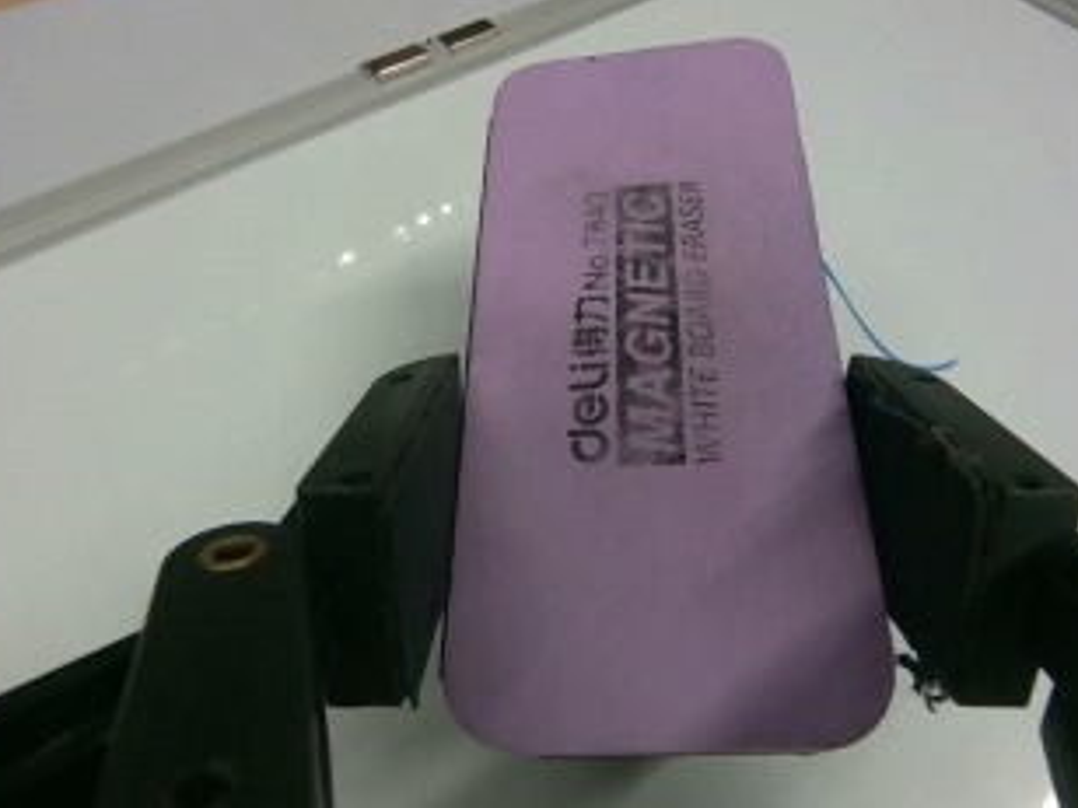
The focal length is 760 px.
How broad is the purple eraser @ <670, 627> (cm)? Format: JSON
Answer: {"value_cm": 4.7}
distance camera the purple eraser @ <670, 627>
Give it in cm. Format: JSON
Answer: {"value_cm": 8.4}
